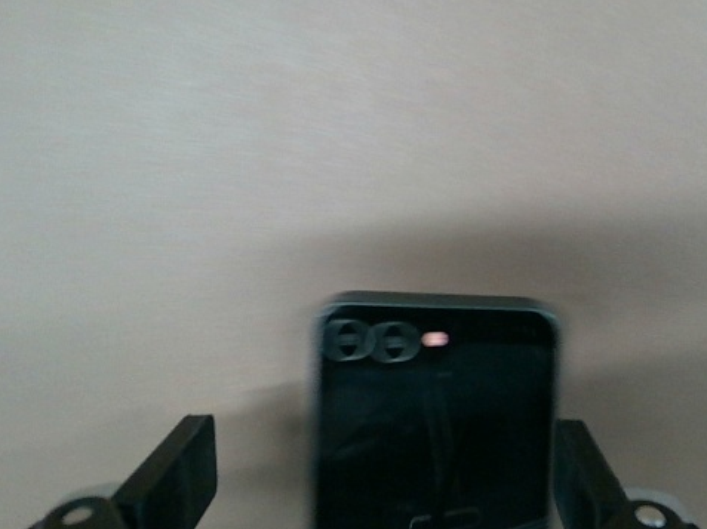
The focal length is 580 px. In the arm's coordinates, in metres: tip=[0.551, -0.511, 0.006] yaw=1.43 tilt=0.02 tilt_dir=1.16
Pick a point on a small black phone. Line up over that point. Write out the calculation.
Small black phone: at (437, 430)
Where the gripper would land: (386, 431)
Error right in the picture: about 0.014 m
Error up in the picture: about 0.001 m
Picture right, in the arm's axes = (cos(yaw), sin(yaw)) = (cos(1.43), sin(1.43)) = (0.140, 0.990)
Picture up, in the arm's axes = (-sin(yaw), cos(yaw)) = (-0.990, 0.140)
Move = error right * picture right + error up * picture up = 0.014 * (0.140, 0.990) + 0.001 * (-0.990, 0.140) = (0.001, 0.014) m
Goal = tip + move = (0.551, -0.511) + (0.001, 0.014) = (0.552, -0.497) m
Distance to move = sqrt(0.001^2 + 0.014^2) = 0.014 m
Lined up already (within 0.02 m)? 0.014 < 0.02, so yes
